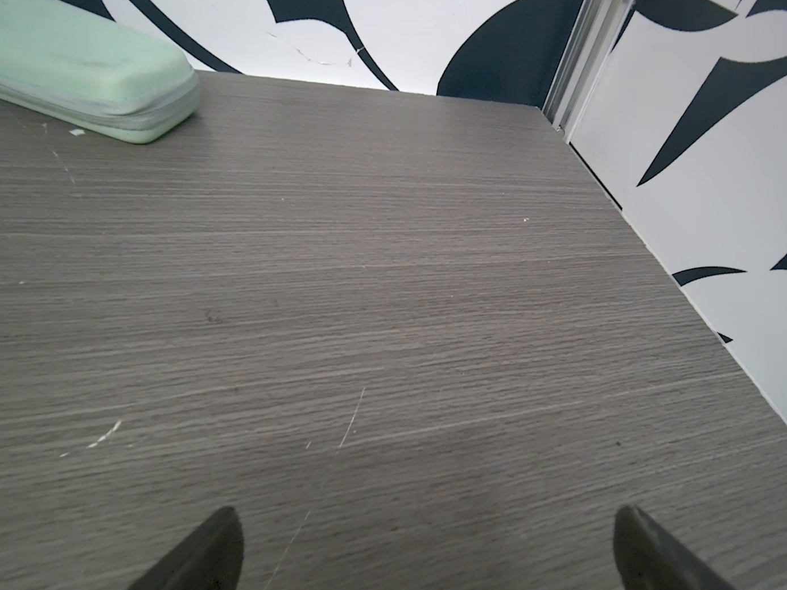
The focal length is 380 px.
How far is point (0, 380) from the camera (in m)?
0.153
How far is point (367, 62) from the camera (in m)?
0.393
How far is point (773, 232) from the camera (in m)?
0.274
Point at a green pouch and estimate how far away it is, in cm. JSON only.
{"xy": [49, 55], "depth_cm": 23.4}
